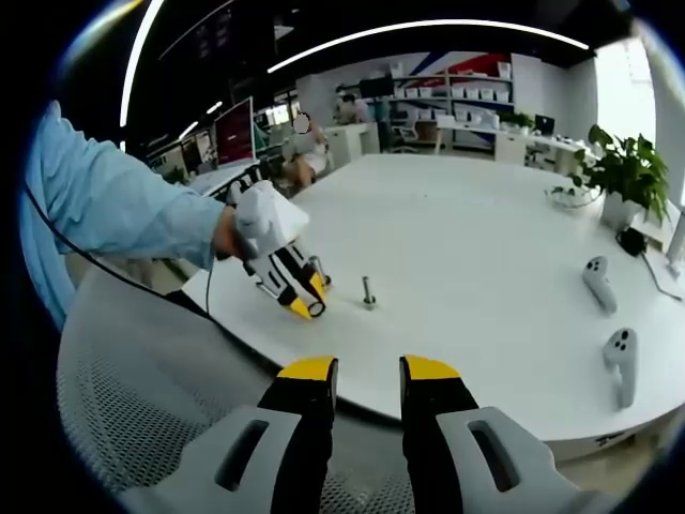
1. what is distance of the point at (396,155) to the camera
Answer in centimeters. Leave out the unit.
116.1
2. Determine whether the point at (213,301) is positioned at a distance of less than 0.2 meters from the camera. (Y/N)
N.
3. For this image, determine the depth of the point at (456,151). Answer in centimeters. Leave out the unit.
429.1
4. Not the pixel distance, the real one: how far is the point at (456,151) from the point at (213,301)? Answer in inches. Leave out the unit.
204.6
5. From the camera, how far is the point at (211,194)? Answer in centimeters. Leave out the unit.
58.3
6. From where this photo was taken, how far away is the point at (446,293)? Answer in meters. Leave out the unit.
0.345
